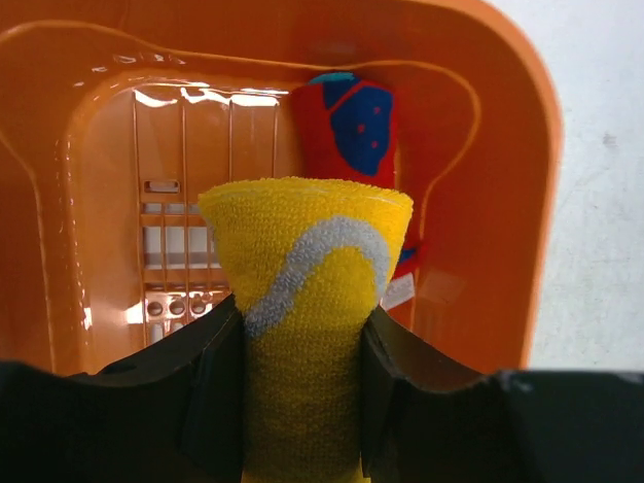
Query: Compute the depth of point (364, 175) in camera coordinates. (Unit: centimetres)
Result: 25.9 cm
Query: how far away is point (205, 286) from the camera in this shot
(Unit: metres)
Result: 0.309 m
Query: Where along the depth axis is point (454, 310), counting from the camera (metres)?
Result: 0.260 m
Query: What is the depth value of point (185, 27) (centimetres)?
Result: 21.3 cm
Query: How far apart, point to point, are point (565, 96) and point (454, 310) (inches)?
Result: 10.3 in
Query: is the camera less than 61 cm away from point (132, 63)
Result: Yep
